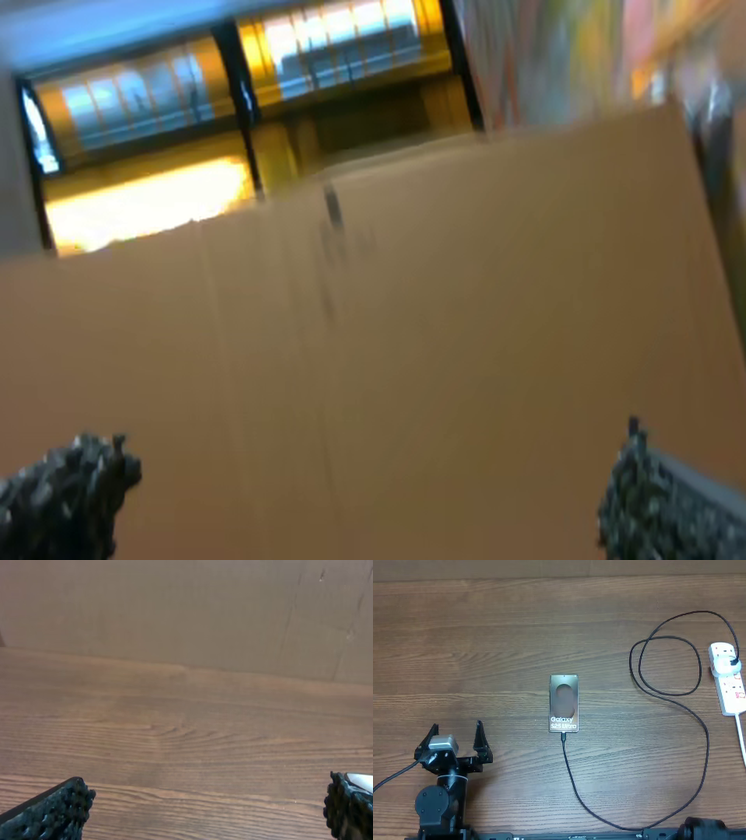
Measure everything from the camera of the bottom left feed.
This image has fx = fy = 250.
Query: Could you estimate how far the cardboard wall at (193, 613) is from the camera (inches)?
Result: About 22.5 inches.
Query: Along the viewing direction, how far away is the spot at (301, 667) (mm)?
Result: About 601 millimetres.
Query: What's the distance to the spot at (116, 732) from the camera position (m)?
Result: About 0.394 metres.
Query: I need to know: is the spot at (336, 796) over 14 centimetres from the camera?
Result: No.
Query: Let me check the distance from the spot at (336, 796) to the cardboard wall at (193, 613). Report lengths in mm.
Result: About 539 millimetres.
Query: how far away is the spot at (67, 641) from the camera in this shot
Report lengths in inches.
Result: About 25.3 inches.
